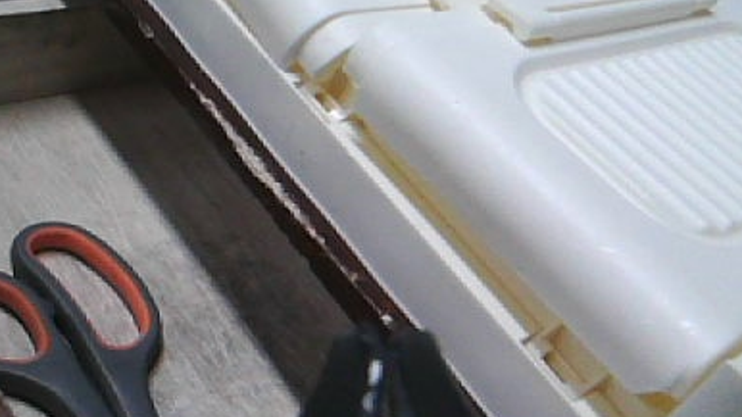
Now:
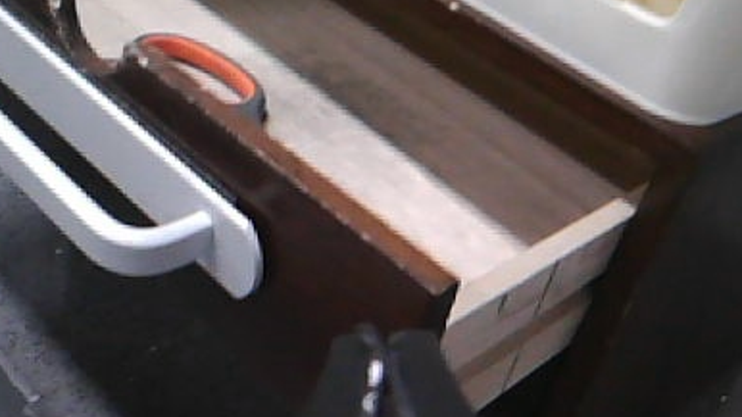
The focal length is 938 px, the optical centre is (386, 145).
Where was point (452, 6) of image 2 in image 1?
[385, 317]
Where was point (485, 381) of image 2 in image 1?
out of view
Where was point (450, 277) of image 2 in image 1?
out of view
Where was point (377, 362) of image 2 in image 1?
on the gripper
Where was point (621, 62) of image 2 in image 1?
out of view
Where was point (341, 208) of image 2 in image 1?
out of view
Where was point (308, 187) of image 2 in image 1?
out of view
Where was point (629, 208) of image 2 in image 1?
out of view
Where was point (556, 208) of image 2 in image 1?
out of view
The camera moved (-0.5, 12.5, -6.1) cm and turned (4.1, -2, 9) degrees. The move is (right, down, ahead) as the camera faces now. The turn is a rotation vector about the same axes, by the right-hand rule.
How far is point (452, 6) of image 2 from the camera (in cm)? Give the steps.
Match in image 1: (385, 317)
Lens distortion: small
Corrected for the turn = (385, 317) rotated by (-4.1, 2, -9) degrees = (451, 383)
Parallax in y = 383 − 6 = 377 px
Pixels from centre = 383 − 145 = 238 px
Depth = (focal length × move down − pixels from centre × move ahead) / parallax = (938 × 12.5 − 238 × (-6.1)) / 377 = (11725 − (-1451.8)) / 377 = 13176.8 / 377 = 35.0 cm
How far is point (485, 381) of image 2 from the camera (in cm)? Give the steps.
Match in image 1: out of view, so can't triangulate
Depth by eye ≈ 29.6 cm
